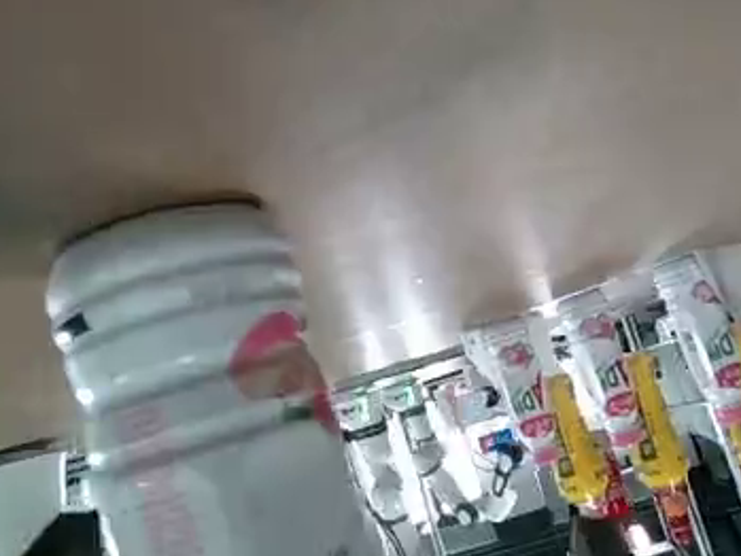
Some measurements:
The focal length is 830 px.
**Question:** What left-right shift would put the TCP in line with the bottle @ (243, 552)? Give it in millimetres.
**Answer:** About 24 millimetres to the left.

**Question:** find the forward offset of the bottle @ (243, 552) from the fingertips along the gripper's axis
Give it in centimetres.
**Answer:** 2.5 centimetres.

